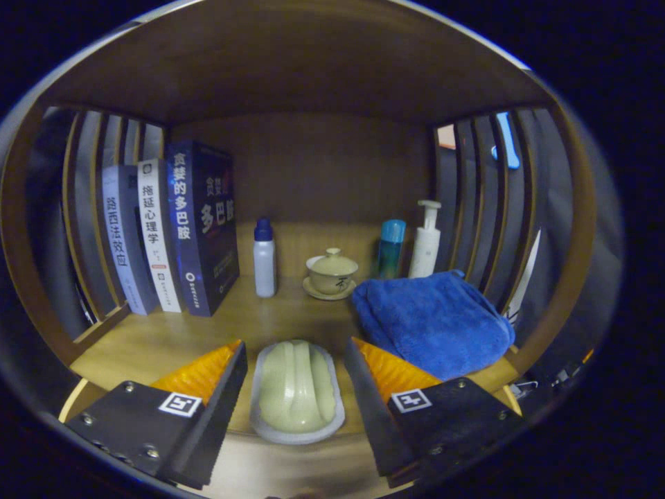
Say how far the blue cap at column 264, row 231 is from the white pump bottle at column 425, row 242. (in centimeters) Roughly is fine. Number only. 27
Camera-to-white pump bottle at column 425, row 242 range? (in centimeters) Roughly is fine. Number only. 37
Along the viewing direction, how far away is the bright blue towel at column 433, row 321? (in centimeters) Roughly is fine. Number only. 22
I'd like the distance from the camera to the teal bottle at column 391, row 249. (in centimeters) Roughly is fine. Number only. 37
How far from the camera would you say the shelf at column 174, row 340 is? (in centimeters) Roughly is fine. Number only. 21
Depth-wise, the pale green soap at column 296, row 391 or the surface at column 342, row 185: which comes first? pale green soap at column 296, row 391
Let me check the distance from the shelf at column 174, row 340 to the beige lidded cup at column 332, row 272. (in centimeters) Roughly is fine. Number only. 24
